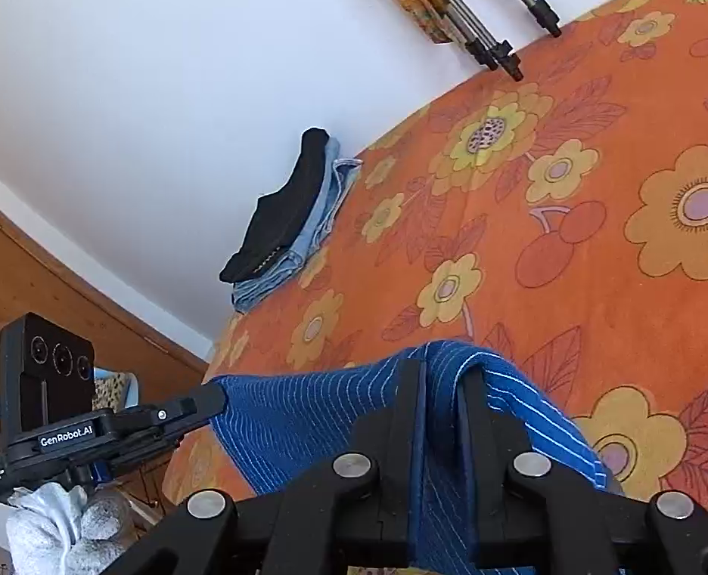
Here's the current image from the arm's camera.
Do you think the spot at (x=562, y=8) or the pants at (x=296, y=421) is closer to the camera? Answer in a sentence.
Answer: Between the pants at (x=296, y=421) and the spot at (x=562, y=8), the nearer to the camera turns out to be the pants at (x=296, y=421).
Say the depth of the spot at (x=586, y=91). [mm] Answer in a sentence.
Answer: From where the picture was taken, the spot at (x=586, y=91) is about 370 mm away.
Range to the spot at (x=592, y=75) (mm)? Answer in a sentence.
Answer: The distance from the camera to the spot at (x=592, y=75) is 373 mm.
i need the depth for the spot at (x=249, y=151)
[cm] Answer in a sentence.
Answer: From the viewpoint of this photo, the spot at (x=249, y=151) is 89.6 cm away.
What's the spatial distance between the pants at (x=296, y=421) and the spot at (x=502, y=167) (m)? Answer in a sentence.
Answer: Between the pants at (x=296, y=421) and the spot at (x=502, y=167), the distance is 0.321 m.
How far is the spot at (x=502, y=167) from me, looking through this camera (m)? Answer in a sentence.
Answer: From the lens, the spot at (x=502, y=167) is about 0.410 m away.
